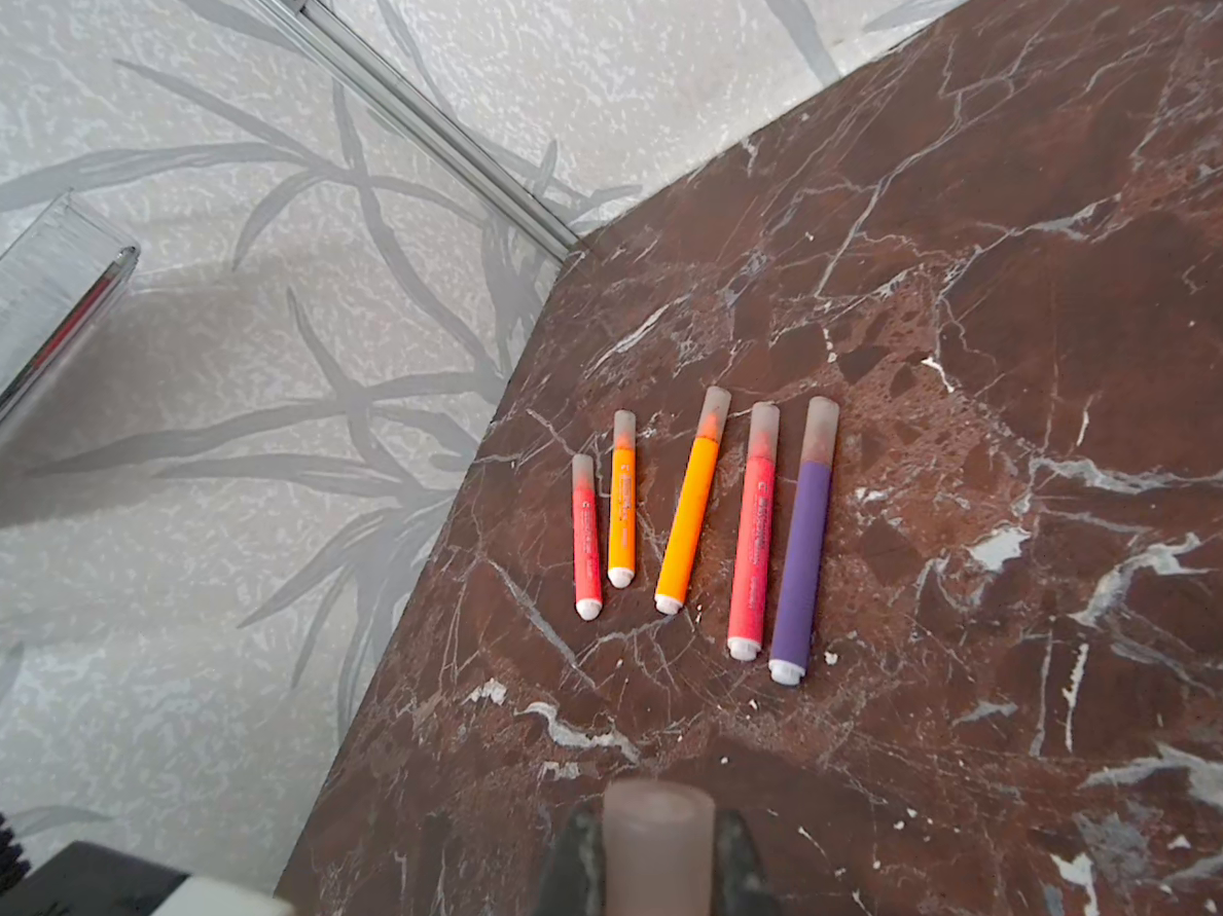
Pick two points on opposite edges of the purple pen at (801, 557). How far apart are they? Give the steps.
Real size ~ 13.4 cm
Endpoints: (785, 685), (822, 397)
Size in the image = sqrt((822 - 785)**2 + (685 - 397)**2) = 290 px
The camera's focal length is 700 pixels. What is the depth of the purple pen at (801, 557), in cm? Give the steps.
Depth = focal length * real size / size in the image = 700 * 13.4 / 290 = 32.3 cm
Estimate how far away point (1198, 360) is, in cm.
24.0
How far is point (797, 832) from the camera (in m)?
0.264
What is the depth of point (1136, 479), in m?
0.236
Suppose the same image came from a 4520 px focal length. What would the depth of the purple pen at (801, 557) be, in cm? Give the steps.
Depth = focal length * real size / size in the image = 4520 * 13.4 / 290 = 208.9 cm
